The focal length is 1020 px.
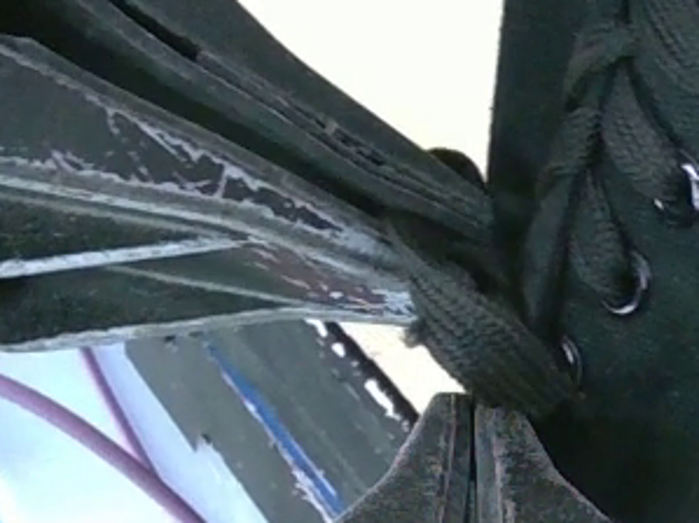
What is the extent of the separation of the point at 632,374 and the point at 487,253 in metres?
0.03

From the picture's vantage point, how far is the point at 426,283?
0.14 m

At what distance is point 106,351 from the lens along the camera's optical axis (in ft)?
1.61

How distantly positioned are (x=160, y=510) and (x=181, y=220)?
0.39 meters

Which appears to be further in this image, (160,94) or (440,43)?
(440,43)

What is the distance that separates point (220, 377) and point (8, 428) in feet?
1.37

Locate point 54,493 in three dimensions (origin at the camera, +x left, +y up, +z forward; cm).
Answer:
(19.1, -15.4, 68.9)

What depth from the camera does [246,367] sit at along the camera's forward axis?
36.7cm

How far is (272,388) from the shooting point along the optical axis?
0.35 m

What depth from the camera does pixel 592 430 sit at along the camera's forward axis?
0.451 ft

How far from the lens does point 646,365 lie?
0.13 metres

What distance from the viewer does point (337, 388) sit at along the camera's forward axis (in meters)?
0.32

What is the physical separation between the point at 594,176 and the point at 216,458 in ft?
1.02

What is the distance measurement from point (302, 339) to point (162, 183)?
0.21 meters

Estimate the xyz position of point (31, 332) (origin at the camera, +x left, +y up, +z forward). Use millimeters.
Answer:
(47, -11, 160)

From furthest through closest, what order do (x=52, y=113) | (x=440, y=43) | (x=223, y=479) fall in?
(x=223, y=479) → (x=440, y=43) → (x=52, y=113)

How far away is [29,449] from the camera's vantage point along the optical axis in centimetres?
71.2

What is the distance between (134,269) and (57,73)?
4.6 centimetres

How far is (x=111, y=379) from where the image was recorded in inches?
19.72

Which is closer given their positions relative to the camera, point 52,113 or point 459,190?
point 52,113

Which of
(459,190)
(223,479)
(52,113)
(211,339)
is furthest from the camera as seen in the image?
(223,479)

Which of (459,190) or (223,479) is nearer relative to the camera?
(459,190)

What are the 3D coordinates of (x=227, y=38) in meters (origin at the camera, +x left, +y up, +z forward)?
(0.014, 0.027, 0.130)
